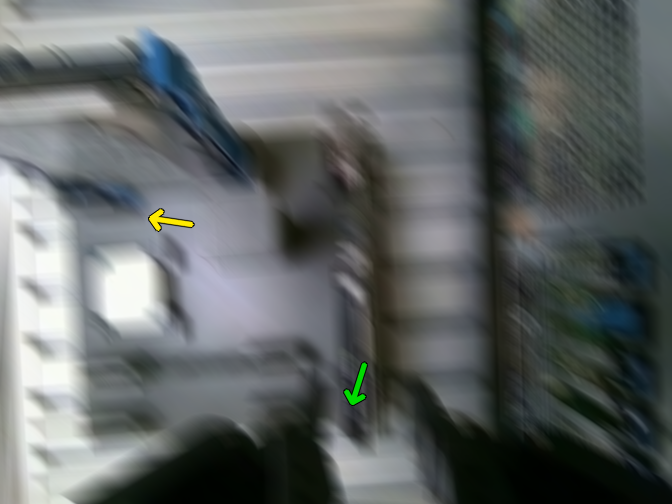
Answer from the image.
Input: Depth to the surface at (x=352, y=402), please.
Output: 8.9 in
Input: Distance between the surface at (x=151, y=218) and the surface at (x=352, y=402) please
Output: 7.2 in
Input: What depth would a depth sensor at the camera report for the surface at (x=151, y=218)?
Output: 11.6 in
